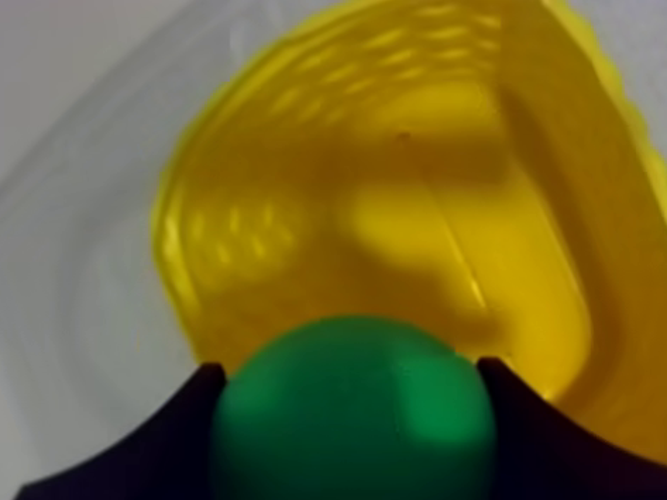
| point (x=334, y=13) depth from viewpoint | 20.4 centimeters. |
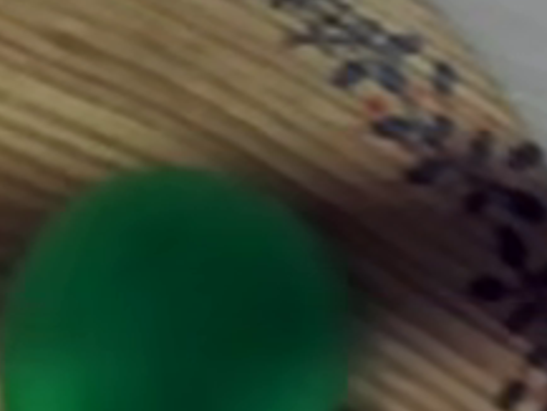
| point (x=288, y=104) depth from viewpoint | 21.9 centimeters. |
